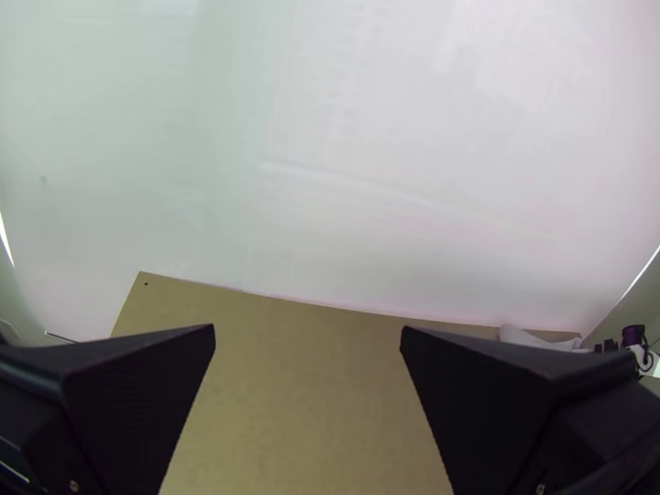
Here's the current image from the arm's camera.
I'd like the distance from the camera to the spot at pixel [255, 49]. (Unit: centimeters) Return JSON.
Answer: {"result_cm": 31.6}
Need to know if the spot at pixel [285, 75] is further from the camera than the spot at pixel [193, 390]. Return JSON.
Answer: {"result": true}
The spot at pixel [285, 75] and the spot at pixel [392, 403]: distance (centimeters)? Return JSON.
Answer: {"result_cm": 50.0}
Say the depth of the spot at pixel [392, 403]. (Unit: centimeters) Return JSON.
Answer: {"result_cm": 46.0}
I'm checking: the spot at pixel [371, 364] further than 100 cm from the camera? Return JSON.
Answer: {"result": false}
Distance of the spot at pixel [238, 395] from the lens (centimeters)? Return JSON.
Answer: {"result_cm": 40.2}
